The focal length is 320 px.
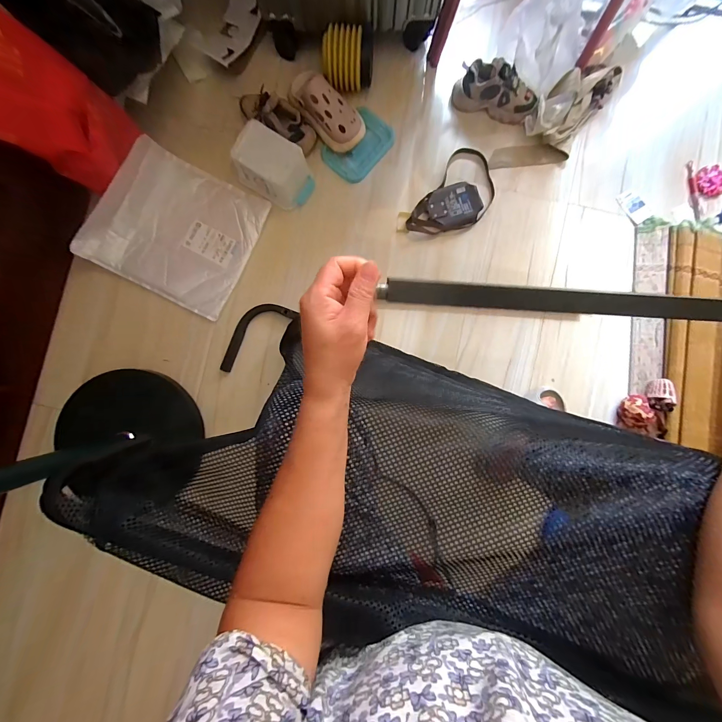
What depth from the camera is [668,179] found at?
813mm

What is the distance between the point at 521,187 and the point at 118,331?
3.589 ft

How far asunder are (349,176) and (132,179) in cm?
51.6

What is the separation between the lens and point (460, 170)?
797mm

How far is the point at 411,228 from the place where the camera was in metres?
0.79

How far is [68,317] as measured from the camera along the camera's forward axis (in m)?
0.81

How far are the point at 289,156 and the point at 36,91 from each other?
0.43 metres

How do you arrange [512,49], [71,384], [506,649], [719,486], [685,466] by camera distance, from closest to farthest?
[506,649], [719,486], [685,466], [512,49], [71,384]

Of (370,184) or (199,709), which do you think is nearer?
(199,709)

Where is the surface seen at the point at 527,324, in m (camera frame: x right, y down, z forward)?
(0.414, -0.090, 0.785)

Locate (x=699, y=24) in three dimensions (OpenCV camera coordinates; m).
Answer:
(0.889, -0.885, 0.828)

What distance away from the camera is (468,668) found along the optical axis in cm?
22.1

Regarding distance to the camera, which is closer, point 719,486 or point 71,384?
point 719,486

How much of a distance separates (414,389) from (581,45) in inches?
37.21

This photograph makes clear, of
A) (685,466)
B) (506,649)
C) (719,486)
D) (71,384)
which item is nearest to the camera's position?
(506,649)

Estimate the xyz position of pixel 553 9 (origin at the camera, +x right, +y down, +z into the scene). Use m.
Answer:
(0.384, -0.698, 0.627)

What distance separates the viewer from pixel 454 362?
0.79m

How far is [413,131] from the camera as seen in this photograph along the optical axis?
81.5 cm

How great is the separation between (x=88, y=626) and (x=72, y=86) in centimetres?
121.5

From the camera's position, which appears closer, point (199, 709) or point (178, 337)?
point (199, 709)

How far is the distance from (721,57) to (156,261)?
61.29 inches

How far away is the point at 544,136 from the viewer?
778mm

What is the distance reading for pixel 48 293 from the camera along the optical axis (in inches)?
31.52
